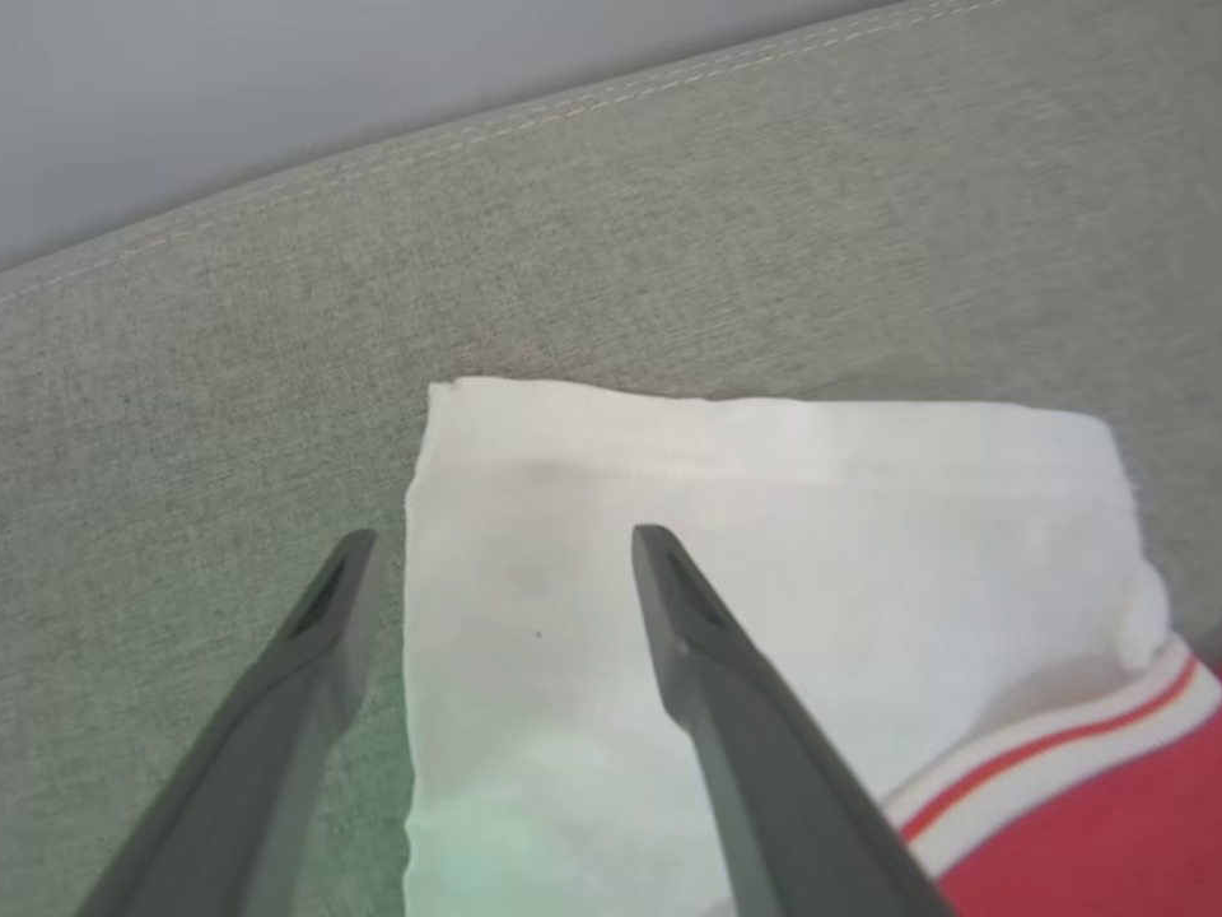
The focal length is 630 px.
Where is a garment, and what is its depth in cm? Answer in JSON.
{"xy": [909, 533], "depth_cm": 14.1}
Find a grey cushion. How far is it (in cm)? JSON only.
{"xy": [955, 199], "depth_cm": 16.1}
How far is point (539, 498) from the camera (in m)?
0.142
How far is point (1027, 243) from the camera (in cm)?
15.9
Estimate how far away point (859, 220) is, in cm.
15.9
